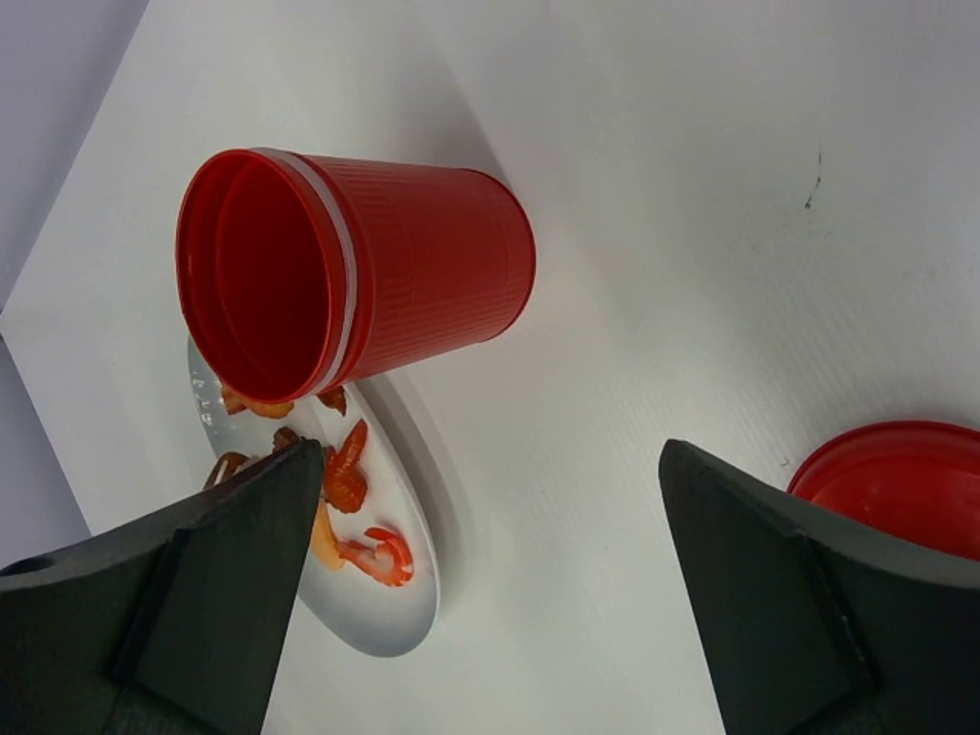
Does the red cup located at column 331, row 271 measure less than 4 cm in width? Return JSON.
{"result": false}
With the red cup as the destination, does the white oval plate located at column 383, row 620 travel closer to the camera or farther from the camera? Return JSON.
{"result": "closer"}
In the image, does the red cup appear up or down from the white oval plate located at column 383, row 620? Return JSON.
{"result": "up"}
